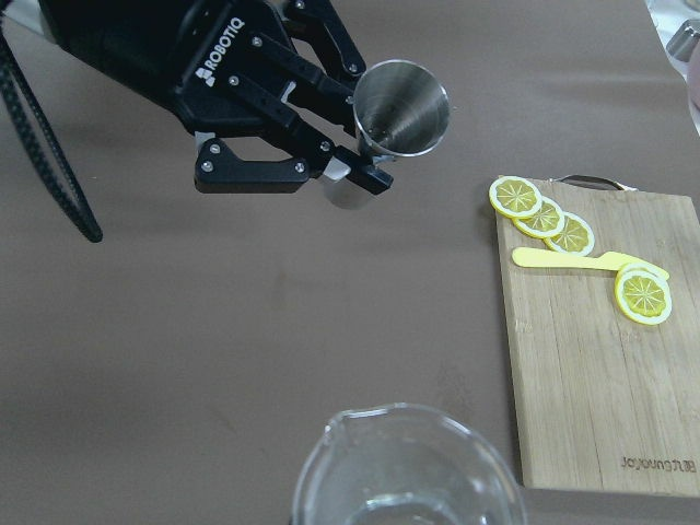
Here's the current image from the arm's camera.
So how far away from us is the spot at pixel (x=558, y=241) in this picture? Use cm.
53.8 cm
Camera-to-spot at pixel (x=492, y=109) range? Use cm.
65.2 cm
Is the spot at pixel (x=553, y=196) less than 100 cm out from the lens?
Yes
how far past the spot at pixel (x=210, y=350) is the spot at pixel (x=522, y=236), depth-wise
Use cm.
7.9 cm
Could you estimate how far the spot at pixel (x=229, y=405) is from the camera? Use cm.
44.2 cm
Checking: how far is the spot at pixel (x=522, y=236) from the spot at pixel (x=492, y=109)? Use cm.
20.2 cm
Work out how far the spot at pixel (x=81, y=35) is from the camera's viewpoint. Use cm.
25.7 cm
